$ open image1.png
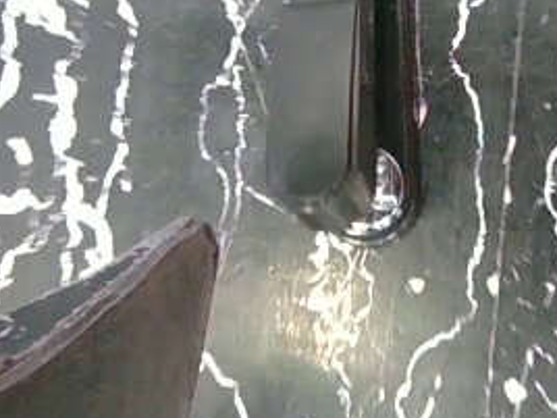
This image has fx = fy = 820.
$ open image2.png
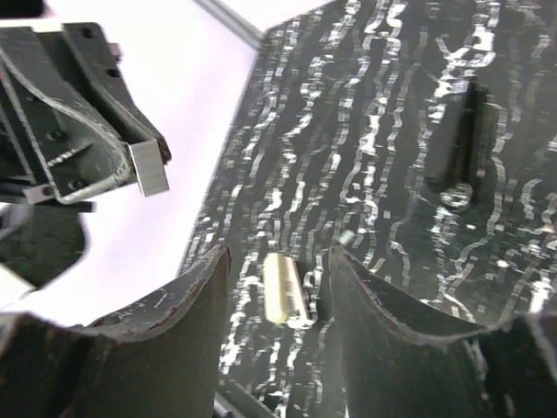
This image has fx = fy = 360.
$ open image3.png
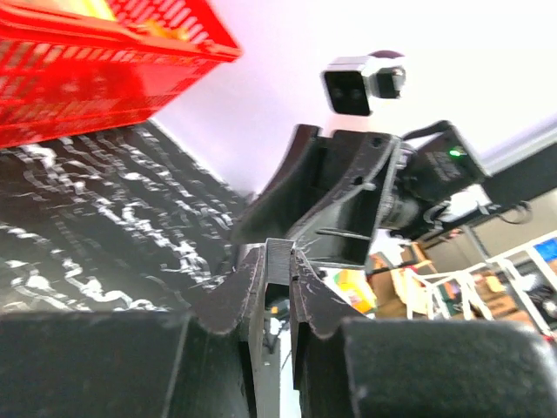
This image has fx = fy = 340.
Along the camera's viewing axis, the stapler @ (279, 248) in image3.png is 14.9 cm out.
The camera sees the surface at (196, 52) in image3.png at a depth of 45.5 cm.
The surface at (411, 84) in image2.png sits 48.6 cm from the camera.
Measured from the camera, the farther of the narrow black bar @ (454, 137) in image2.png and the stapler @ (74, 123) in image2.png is the narrow black bar.
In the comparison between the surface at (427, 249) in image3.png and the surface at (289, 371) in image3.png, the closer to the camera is the surface at (289, 371) in image3.png.
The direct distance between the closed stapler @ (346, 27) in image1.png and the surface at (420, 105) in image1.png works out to 6.3 cm.
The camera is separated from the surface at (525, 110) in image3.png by 74.0 cm.
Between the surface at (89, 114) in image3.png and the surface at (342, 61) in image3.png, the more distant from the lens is the surface at (89, 114) in image3.png.
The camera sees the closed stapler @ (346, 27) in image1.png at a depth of 23.4 cm.
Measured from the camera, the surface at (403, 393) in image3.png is 3.2 cm away.
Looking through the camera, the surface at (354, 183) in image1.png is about 22.8 cm away.
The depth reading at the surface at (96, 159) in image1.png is 33.1 cm.
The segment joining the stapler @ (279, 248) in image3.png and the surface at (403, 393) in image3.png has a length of 11.8 cm.
